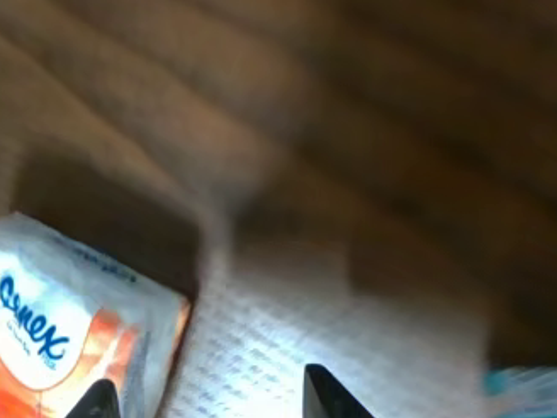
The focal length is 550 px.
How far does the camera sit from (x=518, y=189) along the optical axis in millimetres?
108

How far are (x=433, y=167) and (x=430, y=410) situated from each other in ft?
0.162

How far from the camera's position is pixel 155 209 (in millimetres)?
126

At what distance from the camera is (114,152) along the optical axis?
0.126 m

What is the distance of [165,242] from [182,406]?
41 mm

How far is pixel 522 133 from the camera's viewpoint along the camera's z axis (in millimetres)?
107

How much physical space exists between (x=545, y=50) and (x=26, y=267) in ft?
0.349

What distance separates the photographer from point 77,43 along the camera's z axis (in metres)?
0.125

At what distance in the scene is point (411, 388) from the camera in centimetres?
11.7

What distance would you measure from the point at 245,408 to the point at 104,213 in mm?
57

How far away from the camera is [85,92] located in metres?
0.126

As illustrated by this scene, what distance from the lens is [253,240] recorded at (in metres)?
0.121

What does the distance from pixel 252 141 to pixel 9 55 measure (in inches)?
2.63

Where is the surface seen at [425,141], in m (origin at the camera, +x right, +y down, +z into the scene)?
(0.027, -0.013, 0.111)

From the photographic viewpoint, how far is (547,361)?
111 mm

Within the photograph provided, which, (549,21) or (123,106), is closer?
(549,21)

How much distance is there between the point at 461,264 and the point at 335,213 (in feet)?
0.084

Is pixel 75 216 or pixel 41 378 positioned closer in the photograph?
pixel 41 378

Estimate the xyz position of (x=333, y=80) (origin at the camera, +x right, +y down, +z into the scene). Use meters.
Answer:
(0.010, -0.025, 0.113)

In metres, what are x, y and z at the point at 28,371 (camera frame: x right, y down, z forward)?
(-0.052, 0.034, 0.107)
